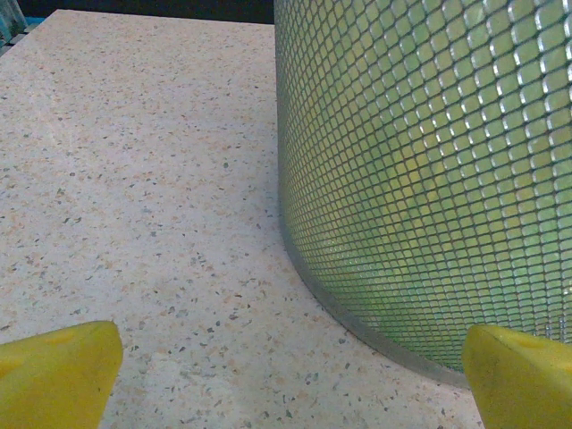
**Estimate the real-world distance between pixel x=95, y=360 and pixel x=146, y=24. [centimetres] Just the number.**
39.7

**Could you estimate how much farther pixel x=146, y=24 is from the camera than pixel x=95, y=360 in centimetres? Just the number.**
29.5

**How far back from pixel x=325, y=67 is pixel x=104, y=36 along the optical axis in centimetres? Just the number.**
25.8

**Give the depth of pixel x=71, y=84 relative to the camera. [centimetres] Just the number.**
29.2

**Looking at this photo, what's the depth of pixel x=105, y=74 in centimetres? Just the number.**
30.6

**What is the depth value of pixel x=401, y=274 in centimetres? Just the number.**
11.9

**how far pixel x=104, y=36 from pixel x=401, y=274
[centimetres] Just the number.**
38.5

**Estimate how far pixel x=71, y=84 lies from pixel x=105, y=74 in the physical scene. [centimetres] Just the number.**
2.9

